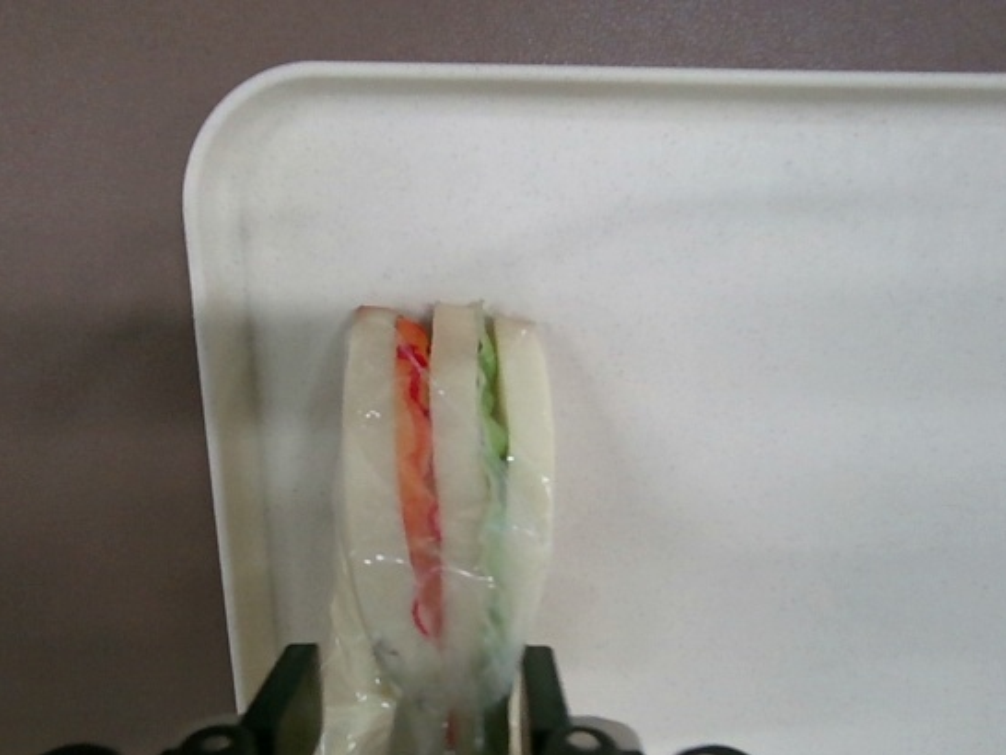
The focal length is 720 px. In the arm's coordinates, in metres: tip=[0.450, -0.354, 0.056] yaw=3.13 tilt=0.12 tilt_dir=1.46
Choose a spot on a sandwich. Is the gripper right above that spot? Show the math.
Sandwich: at (443, 534)
Where the gripper would land: (421, 680)
Offset right in the picture ≈ 0.007 m
Offset up in the picture ≈ 0.038 m
Picture right, in the arm's axes = (cos(yaw), sin(yaw)) = (cos(3.13), sin(3.13)) = (-1.000, 0.012)
Picture up, in the arm's axes = (-sin(yaw), cos(yaw)) = (-0.012, -1.000)
Move = offset right × picture right + offset up × picture up = 0.007 × (-1.000, 0.012) + 0.038 × (-0.012, -1.000) = (-0.007, -0.038) m
New position = tip + move = (0.450, -0.354) + (-0.007, -0.038) = (0.443, -0.392) m
Length of the move = √((-0.007)² + (-0.038)²) = 0.039 m
Lined up (within 0.02 m)? 0.039 ≥ 0.02, so no
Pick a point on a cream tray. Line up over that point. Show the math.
Cream tray: at (765, 332)
Where the gripper would land: (421, 680)
Offset right in the picture ≈ 0.091 m
Offset up in the picture ≈ 0.072 m
Picture right, in the arm's axes = (cos(yaw), sin(yaw)) = (cos(3.13), sin(3.13)) = (-1.000, 0.012)
Picture up, in the arm's axes = (-sin(yaw), cos(yaw)) = (-0.012, -1.000)
Move = offset right × picture right + offset up × picture up = 0.091 × (-1.000, 0.012) + 0.072 × (-0.012, -1.000) = (-0.092, -0.071) m
New position = tip + move = (0.450, -0.354) + (-0.092, -0.071) = (0.358, -0.425) m
Length of the move = √((-0.092)² + (-0.071)²) = 0.116 m
Lined up before the move (within 0.02 m)? 0.116 ≥ 0.02, so no
